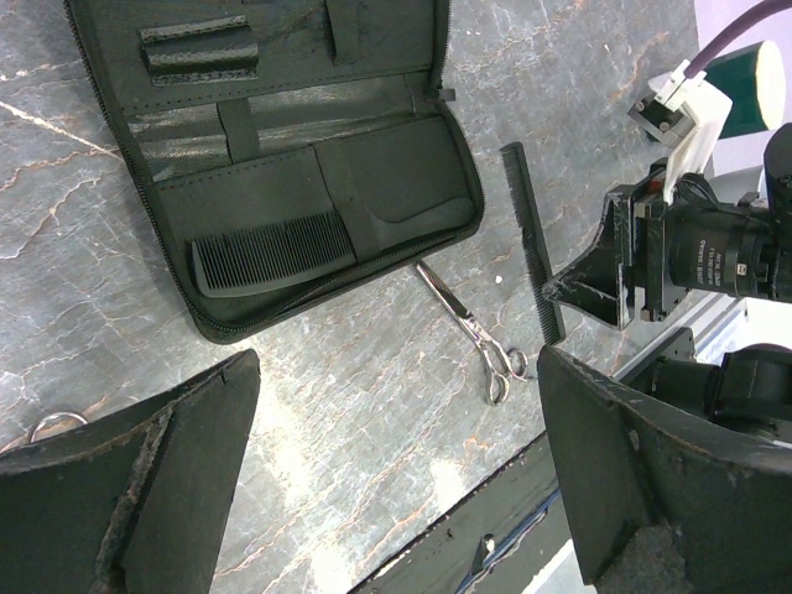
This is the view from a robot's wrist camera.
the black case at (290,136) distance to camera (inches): 11
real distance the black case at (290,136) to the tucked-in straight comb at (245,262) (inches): 3
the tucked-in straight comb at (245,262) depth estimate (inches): 10
